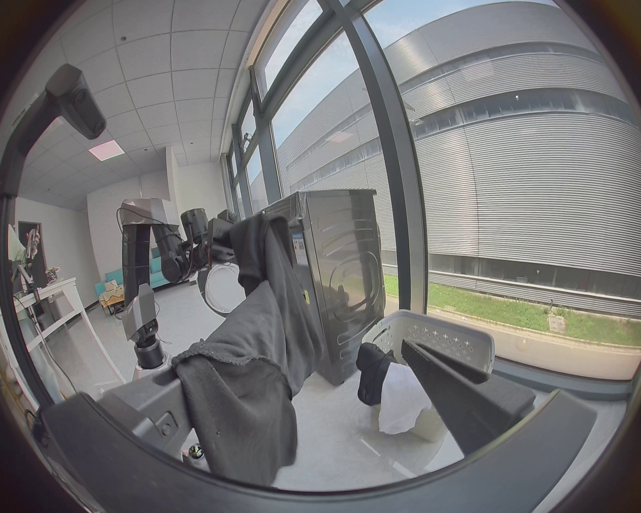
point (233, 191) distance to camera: 4308 mm.
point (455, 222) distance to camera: 682 mm.
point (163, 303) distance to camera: 2293 mm.
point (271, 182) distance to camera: 1902 mm.
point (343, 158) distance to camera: 1057 mm.
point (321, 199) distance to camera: 589 mm.
